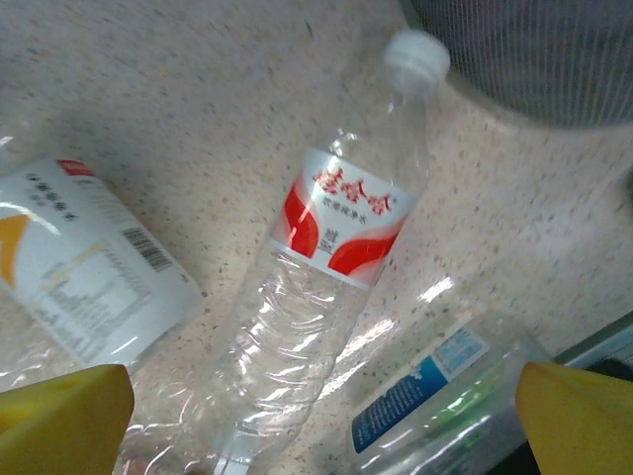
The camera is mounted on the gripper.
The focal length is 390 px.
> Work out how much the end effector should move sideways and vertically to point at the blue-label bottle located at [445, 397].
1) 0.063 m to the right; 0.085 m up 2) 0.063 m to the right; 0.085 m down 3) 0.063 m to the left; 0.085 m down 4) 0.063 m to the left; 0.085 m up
2)
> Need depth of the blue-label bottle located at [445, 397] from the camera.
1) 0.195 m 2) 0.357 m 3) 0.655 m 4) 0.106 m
1)
